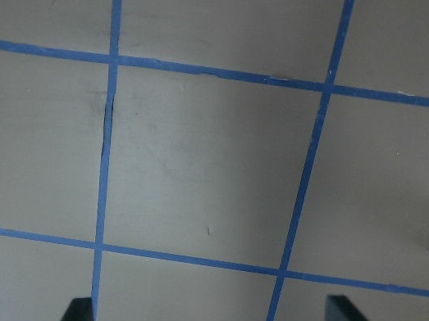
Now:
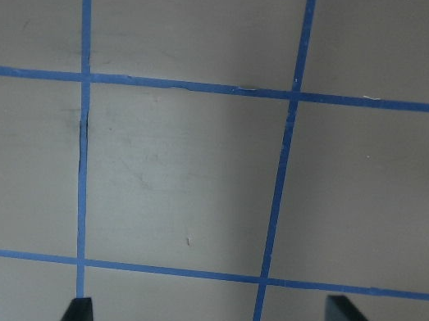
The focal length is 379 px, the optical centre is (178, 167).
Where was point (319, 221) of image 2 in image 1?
[342, 216]
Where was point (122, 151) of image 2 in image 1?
[147, 137]
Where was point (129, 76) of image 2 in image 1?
[158, 60]
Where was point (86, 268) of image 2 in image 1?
[104, 253]
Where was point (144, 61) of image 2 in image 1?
[175, 45]
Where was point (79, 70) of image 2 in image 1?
[107, 52]
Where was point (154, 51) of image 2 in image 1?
[186, 35]
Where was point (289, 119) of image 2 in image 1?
[320, 112]
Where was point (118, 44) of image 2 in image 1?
[149, 26]
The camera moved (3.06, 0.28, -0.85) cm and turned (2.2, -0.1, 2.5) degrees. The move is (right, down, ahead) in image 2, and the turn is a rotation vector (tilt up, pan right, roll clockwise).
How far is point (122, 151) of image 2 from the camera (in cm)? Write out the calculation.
In image 1: (147, 137)
Lens distortion: small
Without the rotation = (147, 137) rotated by (-2.2, 0.1, -2.5) degrees = (147, 153)
Disparity in x = 147 - 122 = 25 px
Pixels from centre = 147 - 178 = -31 px
Depth = (focal length × move right - pixels from centre × move ahead) / disparity = (379 × 3.06 - (-31) × (-0.85)) / 25 = (1159.74 - 26.35) / 25 = 1133.39 / 25 = 45.3 cm
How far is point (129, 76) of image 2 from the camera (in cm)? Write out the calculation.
In image 1: (158, 60)
Lens distortion: small
Without the rotation = (158, 60) rotated by (-2.2, 0.1, -2.5) degrees = (155, 77)
Disparity in x = 155 - 129 = 26 px
Pixels from centre = 155 - 178 = -23 px
Depth = (focal length × move right - pixels from centre × move ahead) / disparity = (379 × 3.06 - (-23) × (-0.85)) / 26 = (1159.74 - 19.55) / 26 = 1140.19 / 26 = 43.9 cm
